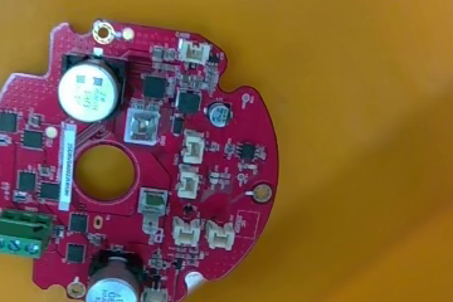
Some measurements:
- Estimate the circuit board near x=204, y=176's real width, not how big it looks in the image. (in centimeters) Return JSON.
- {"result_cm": 9.2}
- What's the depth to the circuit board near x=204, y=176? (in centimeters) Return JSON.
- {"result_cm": 15.5}
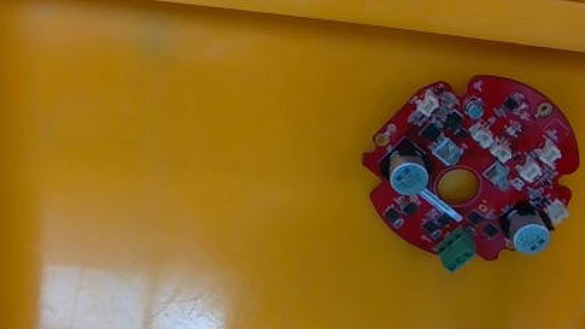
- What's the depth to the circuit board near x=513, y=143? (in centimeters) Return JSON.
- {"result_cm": 24.0}
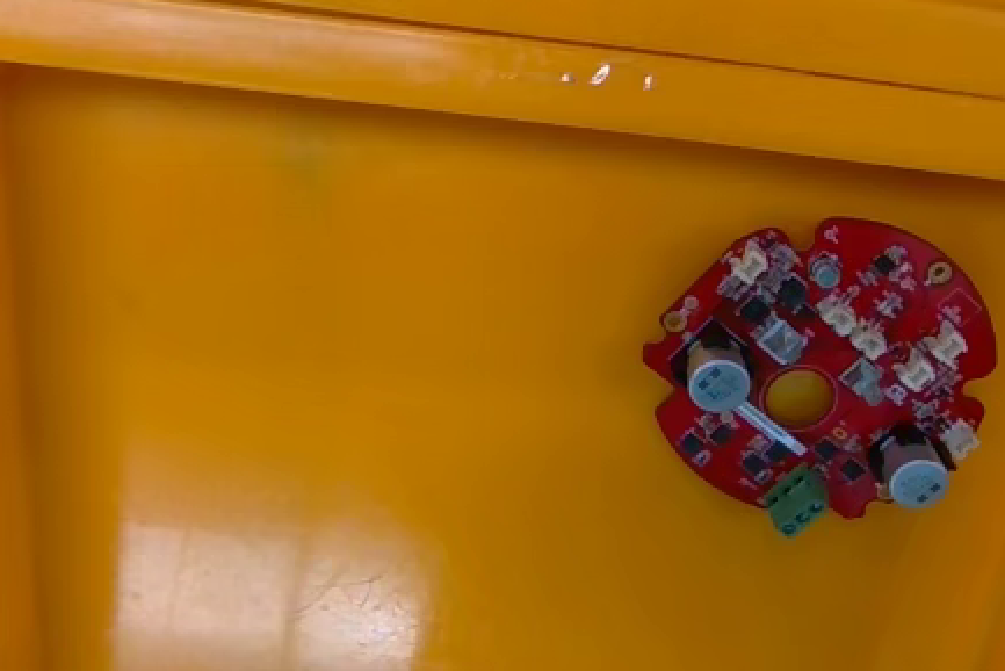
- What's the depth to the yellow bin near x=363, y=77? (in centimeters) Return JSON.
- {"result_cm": 17.1}
